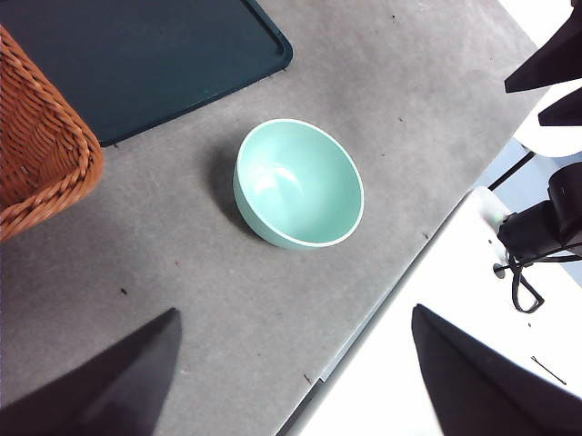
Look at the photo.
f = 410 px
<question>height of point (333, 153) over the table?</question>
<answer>4.3 cm.</answer>
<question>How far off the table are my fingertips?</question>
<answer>20.9 cm.</answer>
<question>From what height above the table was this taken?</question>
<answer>31.9 cm.</answer>
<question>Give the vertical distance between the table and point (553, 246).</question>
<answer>6.2 cm.</answer>
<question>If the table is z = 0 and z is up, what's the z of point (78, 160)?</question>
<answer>6.0 cm.</answer>
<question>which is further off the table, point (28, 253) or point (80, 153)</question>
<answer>Point (80, 153).</answer>
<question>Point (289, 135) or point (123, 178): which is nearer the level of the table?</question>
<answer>Point (123, 178).</answer>
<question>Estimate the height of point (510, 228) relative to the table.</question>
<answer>1.7 cm.</answer>
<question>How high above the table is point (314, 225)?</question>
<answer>1.6 cm.</answer>
